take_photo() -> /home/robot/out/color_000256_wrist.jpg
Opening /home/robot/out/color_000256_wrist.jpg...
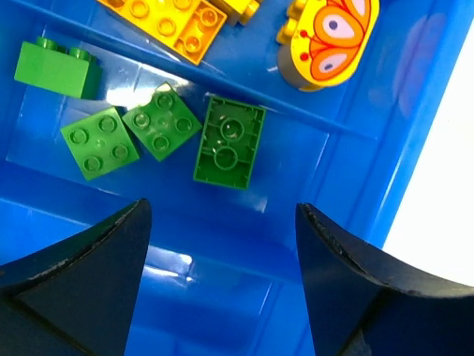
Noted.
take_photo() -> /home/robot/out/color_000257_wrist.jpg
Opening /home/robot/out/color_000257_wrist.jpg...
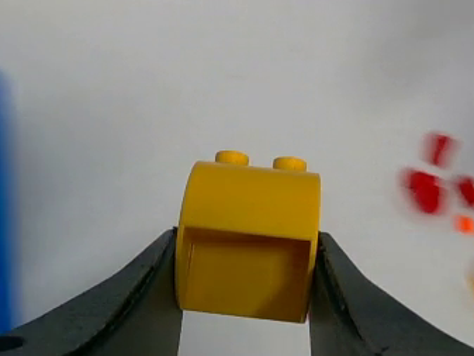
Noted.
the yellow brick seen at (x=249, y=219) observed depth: 0.124 meters
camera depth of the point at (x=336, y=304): 0.093 meters
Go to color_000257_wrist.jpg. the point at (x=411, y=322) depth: 0.085 meters
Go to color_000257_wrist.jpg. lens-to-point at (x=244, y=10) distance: 0.505 meters
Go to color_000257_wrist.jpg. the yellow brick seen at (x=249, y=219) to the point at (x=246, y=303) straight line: 0.021 meters
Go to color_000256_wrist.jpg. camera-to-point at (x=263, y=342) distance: 0.233 meters
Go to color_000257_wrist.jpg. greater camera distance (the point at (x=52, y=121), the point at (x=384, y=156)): the point at (x=384, y=156)
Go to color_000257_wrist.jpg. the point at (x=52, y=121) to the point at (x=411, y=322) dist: 0.346 meters
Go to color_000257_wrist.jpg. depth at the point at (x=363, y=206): 0.495 meters
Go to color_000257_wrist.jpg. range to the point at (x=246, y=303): 0.130 meters
